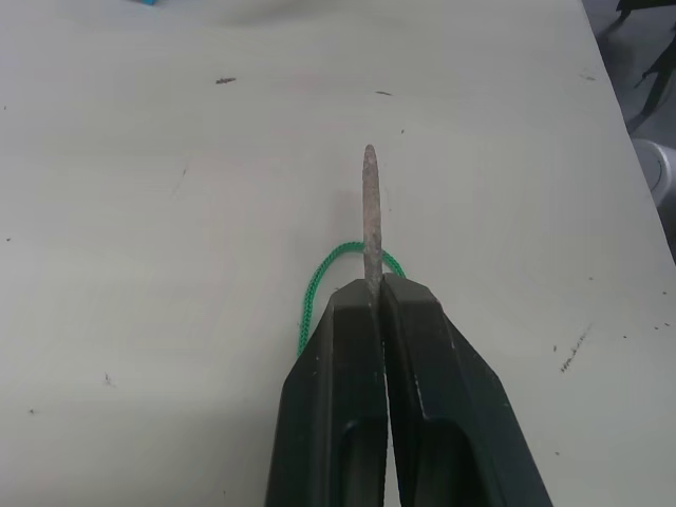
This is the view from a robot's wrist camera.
the point at (x=95, y=373) z distance from camera (cm) = 10
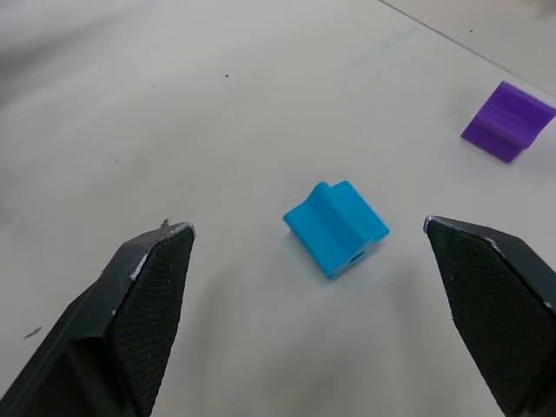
the point at (x=172, y=331) z distance from camera (cm) = 8
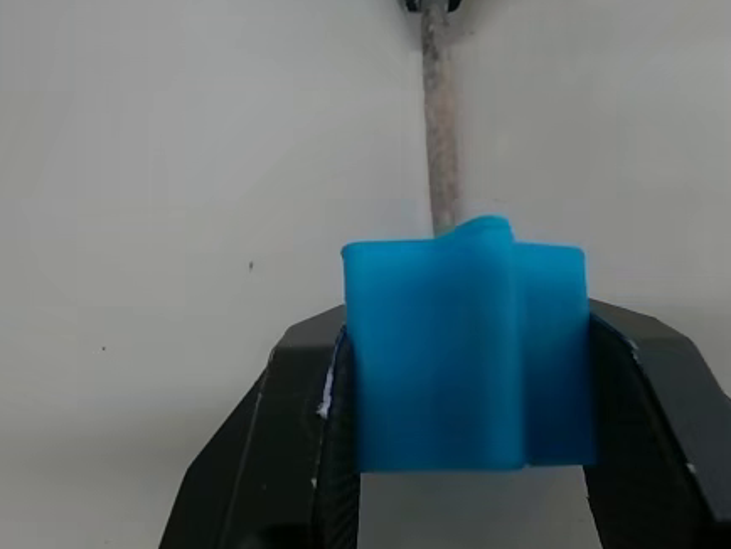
the point at (x=679, y=303) z distance from camera (cm) = 10
